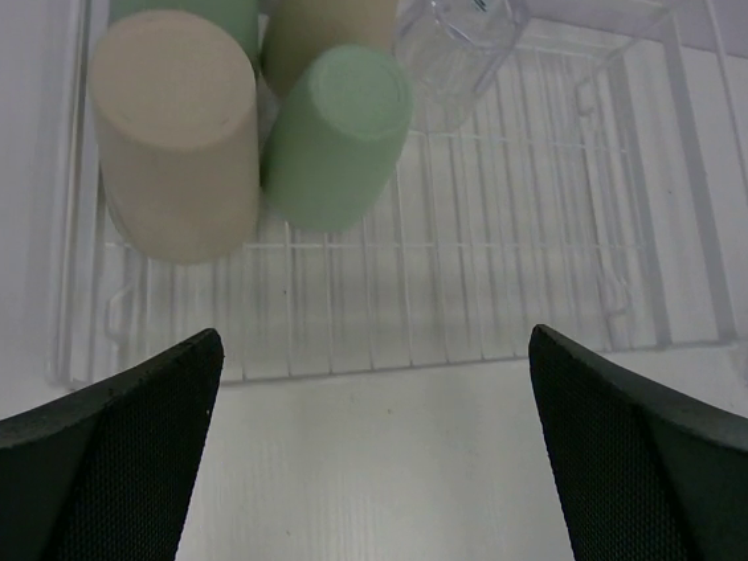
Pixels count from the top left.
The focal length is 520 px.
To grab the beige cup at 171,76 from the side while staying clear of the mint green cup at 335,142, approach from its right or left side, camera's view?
Left.
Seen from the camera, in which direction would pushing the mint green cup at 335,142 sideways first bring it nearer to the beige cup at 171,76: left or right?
Left.
